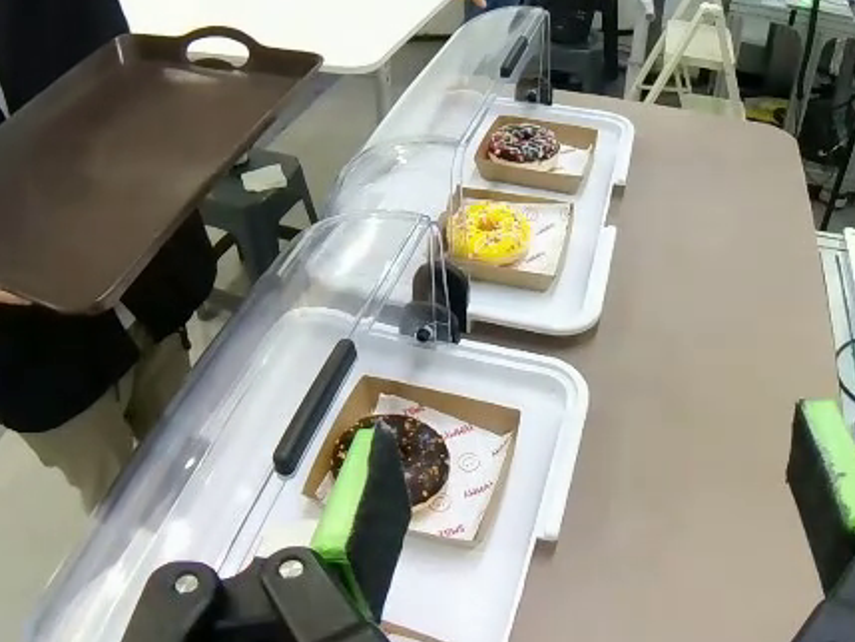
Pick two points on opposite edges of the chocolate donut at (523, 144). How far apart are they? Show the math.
Real size ≈ 9.4 cm
Edge pixels: (489, 142), (559, 142)
Size in pixels = 559 - 489 = 70 px
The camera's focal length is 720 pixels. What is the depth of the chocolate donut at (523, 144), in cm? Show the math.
Distance from the camera = focal length × real size / size in pixels = 720 × 9.4 / 70 = 96.7 cm
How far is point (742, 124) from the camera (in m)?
1.091
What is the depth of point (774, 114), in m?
2.785
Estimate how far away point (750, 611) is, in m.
0.474
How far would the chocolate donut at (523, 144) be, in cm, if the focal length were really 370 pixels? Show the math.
Distance from the camera = focal length × real size / size in pixels = 370 × 9.4 / 70 = 49.7 cm
